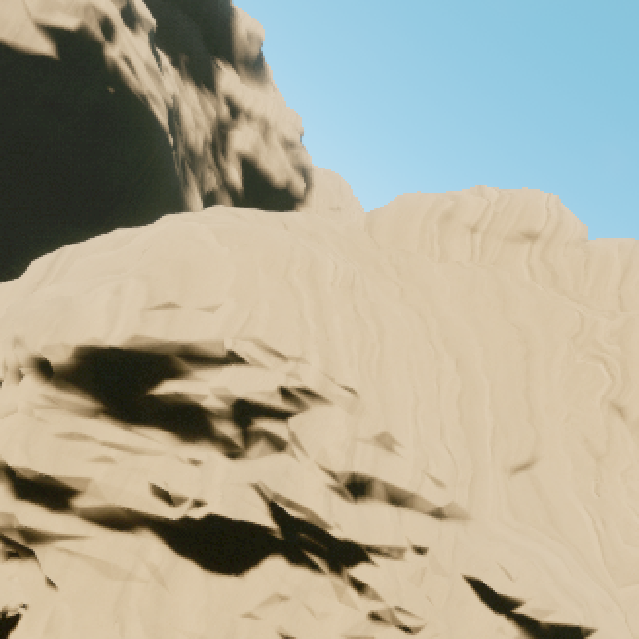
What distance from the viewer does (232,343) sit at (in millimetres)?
20350

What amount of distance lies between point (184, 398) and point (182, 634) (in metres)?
7.50

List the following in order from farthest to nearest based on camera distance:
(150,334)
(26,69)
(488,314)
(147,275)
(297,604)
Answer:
1. (26,69)
2. (488,314)
3. (147,275)
4. (150,334)
5. (297,604)

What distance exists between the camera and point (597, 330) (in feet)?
89.1

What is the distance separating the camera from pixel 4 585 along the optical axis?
1951 cm

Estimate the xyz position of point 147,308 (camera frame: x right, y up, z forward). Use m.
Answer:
(-5.64, 0.21, 20.99)

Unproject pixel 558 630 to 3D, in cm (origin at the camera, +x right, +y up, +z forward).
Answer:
(704, -918, 1709)

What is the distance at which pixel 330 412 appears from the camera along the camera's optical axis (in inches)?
781

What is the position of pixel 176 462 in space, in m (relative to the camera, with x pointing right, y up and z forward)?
(-4.75, -4.89, 20.60)

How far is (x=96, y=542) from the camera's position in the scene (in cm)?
2020

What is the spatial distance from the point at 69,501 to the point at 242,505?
5.98m

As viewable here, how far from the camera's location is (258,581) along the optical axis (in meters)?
19.2

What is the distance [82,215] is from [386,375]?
157ft

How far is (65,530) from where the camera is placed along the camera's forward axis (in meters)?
20.2

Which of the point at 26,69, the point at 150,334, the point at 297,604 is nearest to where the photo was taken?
the point at 297,604

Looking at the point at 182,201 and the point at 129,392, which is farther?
the point at 182,201

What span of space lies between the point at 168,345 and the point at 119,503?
5.47 m

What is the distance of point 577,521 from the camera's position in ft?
70.3

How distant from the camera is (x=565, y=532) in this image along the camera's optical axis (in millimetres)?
21037

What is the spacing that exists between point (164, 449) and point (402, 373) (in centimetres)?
864

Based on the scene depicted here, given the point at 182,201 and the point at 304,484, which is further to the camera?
the point at 182,201

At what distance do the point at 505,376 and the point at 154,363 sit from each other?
13.6m

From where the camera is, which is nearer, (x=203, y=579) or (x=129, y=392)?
(x=203, y=579)
